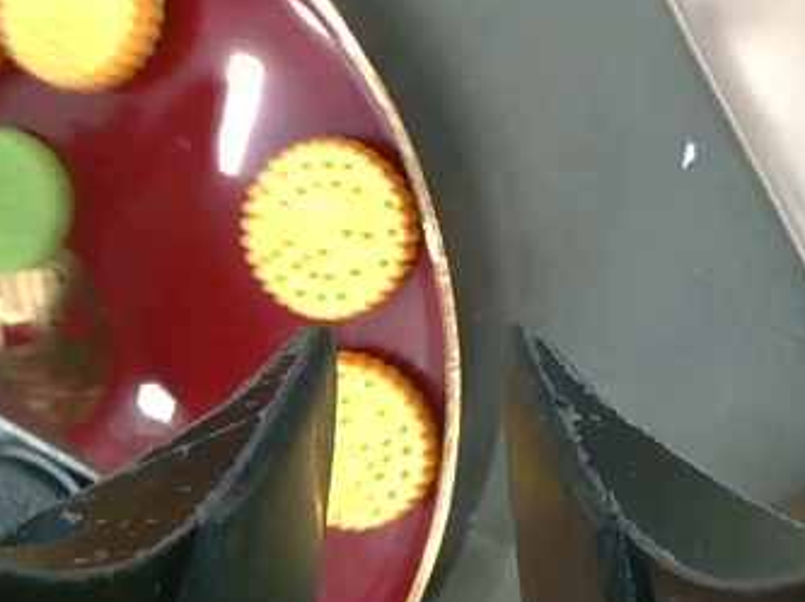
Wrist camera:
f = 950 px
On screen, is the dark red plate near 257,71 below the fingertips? No.
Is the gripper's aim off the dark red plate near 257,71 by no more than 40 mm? no
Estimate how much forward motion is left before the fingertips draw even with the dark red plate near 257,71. Around 11.8 cm to go.
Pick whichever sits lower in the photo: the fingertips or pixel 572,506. Pixel 572,506 is lower in the photo.
